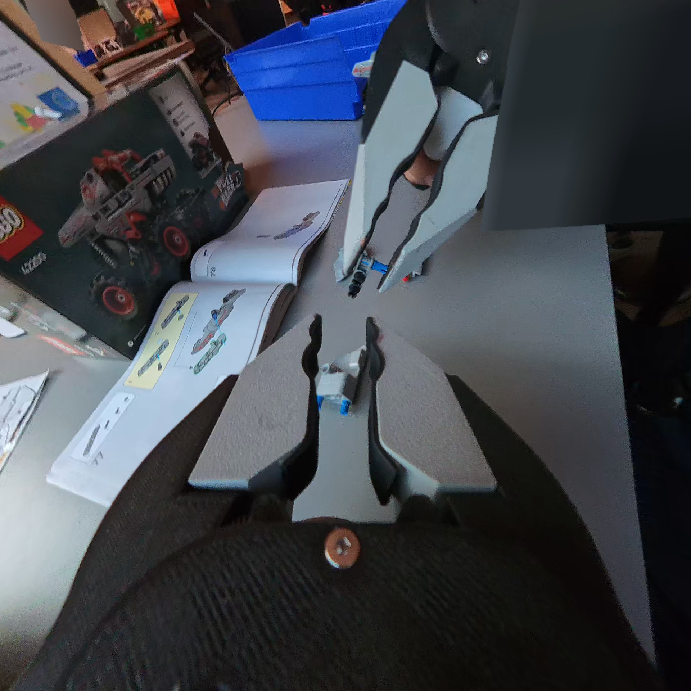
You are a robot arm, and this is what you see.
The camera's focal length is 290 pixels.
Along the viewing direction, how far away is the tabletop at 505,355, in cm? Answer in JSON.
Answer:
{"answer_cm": 18.5}
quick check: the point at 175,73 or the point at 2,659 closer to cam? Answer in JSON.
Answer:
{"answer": "point at 2,659"}
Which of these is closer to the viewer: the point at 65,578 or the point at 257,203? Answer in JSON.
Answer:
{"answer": "point at 65,578"}
